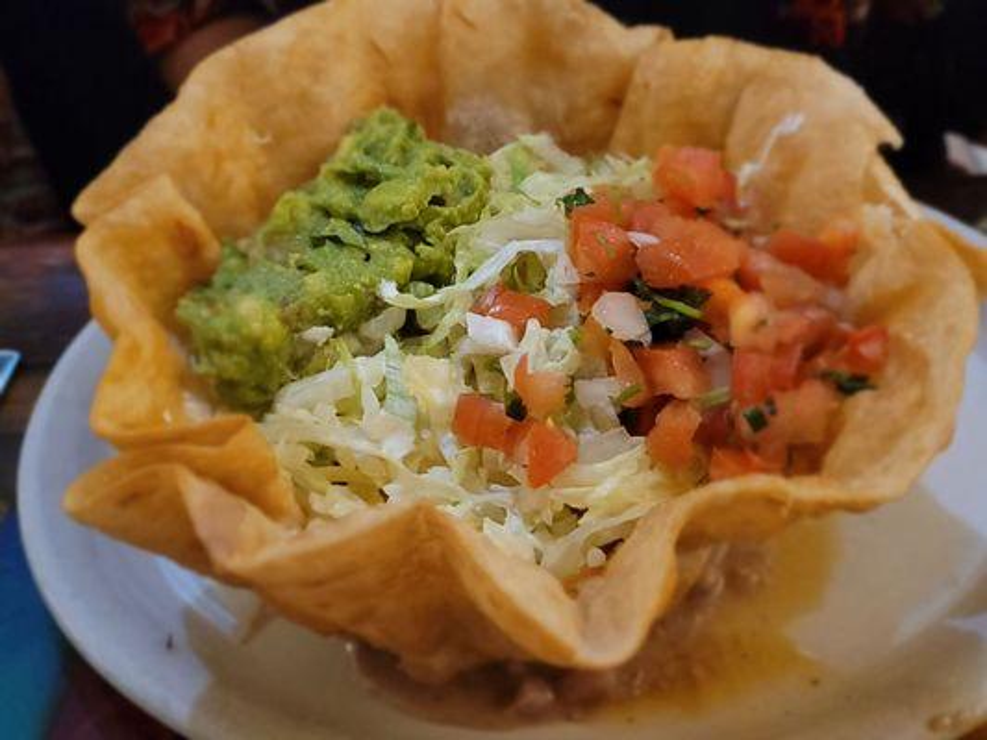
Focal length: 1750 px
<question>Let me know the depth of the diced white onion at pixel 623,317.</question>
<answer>around 0.322 metres</answer>
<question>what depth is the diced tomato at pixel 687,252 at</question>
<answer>around 0.320 metres</answer>
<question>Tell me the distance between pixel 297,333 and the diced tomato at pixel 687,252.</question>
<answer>around 0.076 metres</answer>
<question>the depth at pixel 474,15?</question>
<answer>around 0.379 metres</answer>
